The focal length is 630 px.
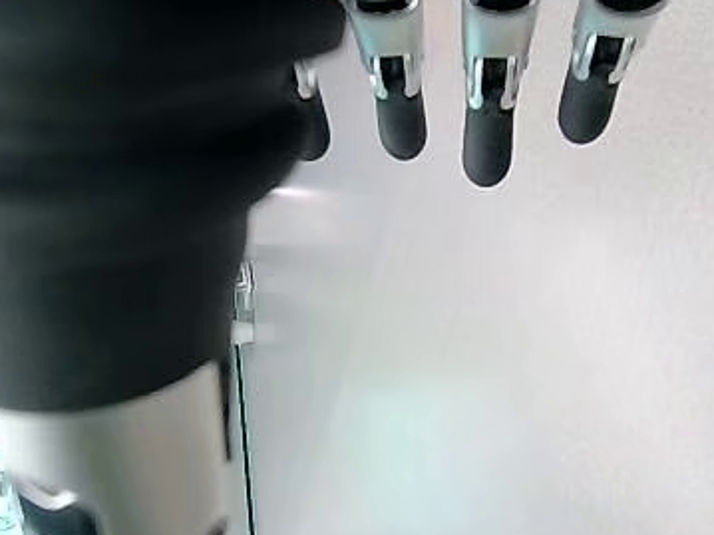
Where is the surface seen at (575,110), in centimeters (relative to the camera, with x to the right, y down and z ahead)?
(5.9, -4.2, 16.6)

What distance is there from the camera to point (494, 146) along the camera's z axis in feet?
0.597

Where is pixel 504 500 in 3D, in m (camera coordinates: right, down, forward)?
(0.287, 0.454, 1.183)

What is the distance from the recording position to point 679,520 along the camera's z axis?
0.771m

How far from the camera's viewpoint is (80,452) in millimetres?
66

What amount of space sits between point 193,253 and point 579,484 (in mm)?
1035

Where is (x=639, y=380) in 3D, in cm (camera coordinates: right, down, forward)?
(39.4, 15.8, 84.0)

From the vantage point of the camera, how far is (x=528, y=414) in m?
1.107

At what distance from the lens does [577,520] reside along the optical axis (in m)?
0.968

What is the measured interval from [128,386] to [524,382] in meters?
1.130

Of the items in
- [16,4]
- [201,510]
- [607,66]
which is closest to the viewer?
[16,4]

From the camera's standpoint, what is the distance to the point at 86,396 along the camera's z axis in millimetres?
64

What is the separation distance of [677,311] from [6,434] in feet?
2.752

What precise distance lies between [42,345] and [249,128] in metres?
0.028

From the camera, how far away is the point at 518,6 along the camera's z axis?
0.138 metres

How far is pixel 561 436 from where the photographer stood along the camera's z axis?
1009 mm

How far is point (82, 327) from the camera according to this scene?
6.1 centimetres

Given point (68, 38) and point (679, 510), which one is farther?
point (679, 510)

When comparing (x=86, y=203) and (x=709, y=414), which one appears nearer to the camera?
(x=86, y=203)

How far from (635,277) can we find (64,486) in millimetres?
886

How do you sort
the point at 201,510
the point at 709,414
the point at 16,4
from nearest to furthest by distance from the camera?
the point at 16,4
the point at 201,510
the point at 709,414
